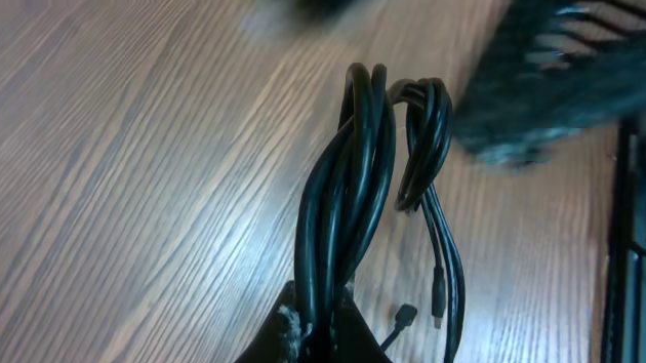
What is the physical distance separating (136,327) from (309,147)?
0.668 ft

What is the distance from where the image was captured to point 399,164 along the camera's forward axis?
1.046 ft

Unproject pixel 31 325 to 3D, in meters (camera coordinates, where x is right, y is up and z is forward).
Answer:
(-0.214, -0.106, 0.243)

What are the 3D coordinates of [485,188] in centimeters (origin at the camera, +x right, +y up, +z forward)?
(15.8, -0.6, 32.3)

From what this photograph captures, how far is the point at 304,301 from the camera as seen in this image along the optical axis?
0.085 meters

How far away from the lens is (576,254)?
1.013ft

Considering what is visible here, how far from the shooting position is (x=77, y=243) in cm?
26.6

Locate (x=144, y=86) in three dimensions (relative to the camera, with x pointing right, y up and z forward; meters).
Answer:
(-0.174, 0.092, 0.322)

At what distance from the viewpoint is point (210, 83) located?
33.1cm

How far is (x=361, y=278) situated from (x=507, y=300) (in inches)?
5.09

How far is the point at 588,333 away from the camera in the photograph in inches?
11.16

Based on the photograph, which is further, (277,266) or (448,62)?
(448,62)

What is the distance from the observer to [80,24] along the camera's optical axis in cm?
34.0

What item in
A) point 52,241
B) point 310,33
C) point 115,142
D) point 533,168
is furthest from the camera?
point 310,33

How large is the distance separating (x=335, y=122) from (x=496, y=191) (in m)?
0.171

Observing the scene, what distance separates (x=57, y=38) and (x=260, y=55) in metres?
0.202

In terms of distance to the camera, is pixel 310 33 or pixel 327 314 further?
pixel 310 33

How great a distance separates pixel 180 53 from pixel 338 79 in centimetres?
16.4

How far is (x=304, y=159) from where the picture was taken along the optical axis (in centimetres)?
31.3

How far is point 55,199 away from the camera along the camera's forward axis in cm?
27.6

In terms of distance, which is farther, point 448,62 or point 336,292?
point 448,62

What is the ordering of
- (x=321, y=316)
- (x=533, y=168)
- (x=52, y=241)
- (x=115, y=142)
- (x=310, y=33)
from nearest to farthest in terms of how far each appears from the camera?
1. (x=321, y=316)
2. (x=52, y=241)
3. (x=115, y=142)
4. (x=533, y=168)
5. (x=310, y=33)

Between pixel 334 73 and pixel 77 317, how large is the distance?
0.311m
